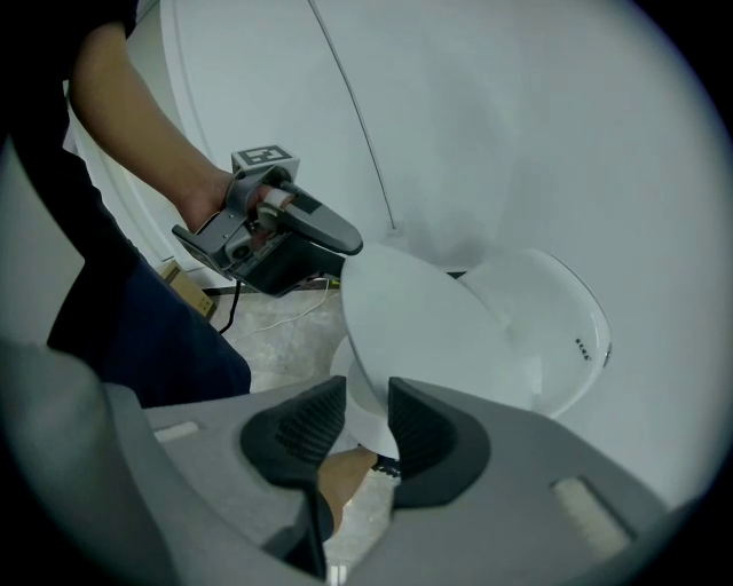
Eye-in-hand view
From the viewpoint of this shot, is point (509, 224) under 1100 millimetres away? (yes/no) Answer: Yes
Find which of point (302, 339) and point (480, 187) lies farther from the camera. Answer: Point (302, 339), by depth.
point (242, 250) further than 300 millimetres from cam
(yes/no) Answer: No
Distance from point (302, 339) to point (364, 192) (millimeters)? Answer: Somewhere around 869 millimetres.
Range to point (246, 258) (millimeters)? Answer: It's roughly 154 millimetres from the lens.
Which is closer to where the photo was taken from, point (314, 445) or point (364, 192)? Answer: It looks like point (314, 445) is nearer.
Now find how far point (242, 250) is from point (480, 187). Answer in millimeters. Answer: It comes to 967 millimetres.
